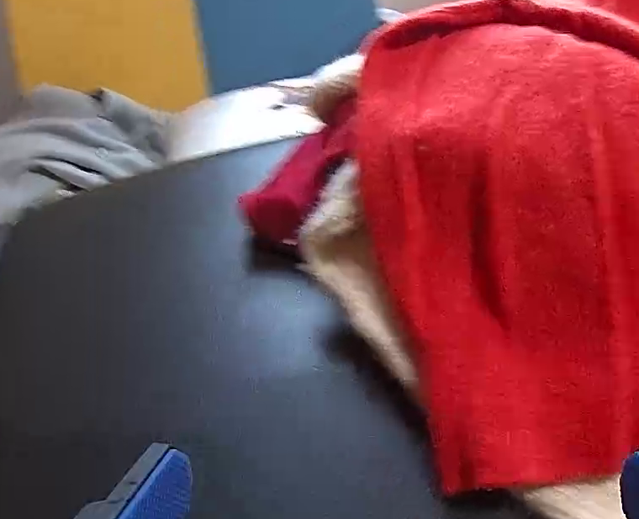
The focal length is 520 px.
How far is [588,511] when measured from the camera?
6.82 inches

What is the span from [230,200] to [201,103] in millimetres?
565

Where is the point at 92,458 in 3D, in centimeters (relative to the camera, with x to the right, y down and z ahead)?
(-12.8, 10.4, 25.0)

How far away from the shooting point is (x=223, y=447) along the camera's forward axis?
24.4 cm

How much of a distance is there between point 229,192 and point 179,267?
3.97 inches

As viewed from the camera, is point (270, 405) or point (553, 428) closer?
point (553, 428)

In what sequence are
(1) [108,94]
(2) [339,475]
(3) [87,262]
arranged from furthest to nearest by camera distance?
1. (1) [108,94]
2. (3) [87,262]
3. (2) [339,475]

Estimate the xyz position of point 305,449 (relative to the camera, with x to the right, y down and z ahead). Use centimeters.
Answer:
(-0.8, 9.0, 23.6)

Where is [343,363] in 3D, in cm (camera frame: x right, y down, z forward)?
(1.2, 5.6, 27.4)

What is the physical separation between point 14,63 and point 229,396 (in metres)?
0.913

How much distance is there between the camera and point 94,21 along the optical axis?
83.6 centimetres

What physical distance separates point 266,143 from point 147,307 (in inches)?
9.29

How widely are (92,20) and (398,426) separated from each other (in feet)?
3.042

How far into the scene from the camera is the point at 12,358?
0.330 m

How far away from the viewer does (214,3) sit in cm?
86.8

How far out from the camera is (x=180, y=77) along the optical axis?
0.913 m

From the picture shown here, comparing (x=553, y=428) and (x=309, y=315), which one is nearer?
(x=553, y=428)

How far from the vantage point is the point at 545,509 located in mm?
182

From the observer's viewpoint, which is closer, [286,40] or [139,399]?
[139,399]

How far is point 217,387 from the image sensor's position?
278 millimetres

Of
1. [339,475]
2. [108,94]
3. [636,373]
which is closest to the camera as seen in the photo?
[636,373]

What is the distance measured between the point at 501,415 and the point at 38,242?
44.8 cm

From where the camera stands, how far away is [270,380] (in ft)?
0.901
